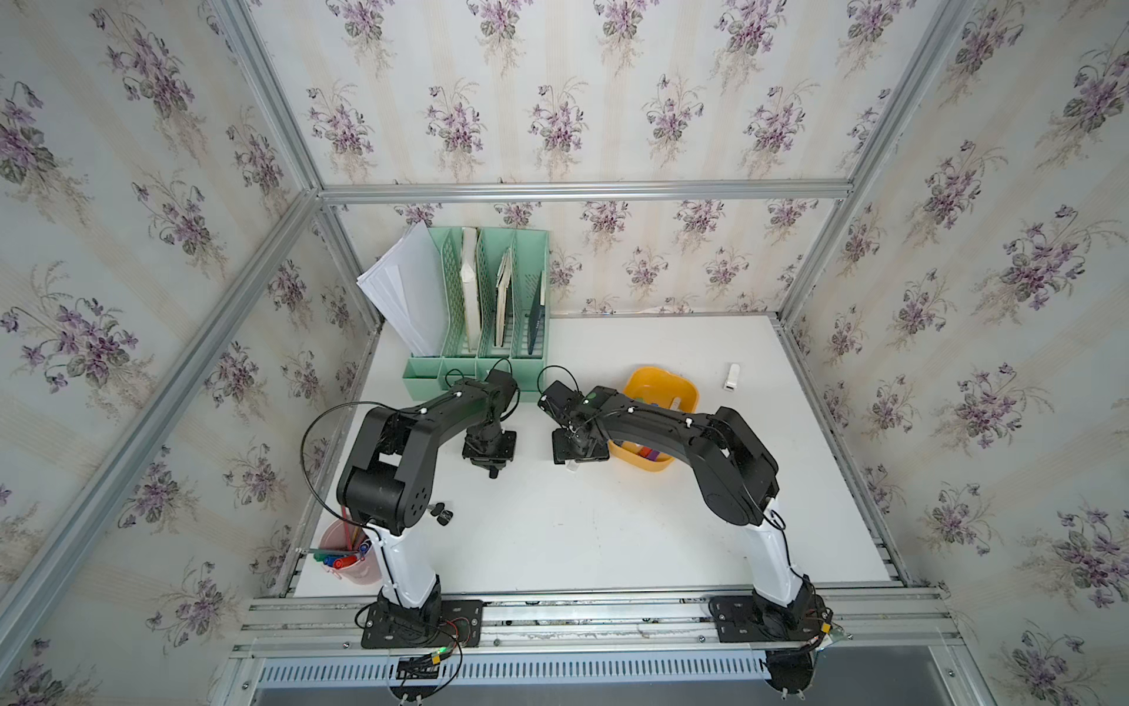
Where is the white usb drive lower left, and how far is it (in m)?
(487, 517), 0.871 m
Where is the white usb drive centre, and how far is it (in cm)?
(560, 477), 92.4 cm
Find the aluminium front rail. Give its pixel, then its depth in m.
(546, 627), 0.753 m
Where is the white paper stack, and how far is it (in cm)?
(409, 285), 96.5 cm
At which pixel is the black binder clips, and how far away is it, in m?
(444, 518), 0.858 m
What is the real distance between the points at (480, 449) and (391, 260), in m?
0.457
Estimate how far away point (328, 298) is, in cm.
104.3
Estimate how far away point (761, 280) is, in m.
1.197
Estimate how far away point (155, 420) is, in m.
0.564
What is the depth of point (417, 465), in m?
0.502
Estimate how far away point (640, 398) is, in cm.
103.7
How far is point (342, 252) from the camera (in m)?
1.055
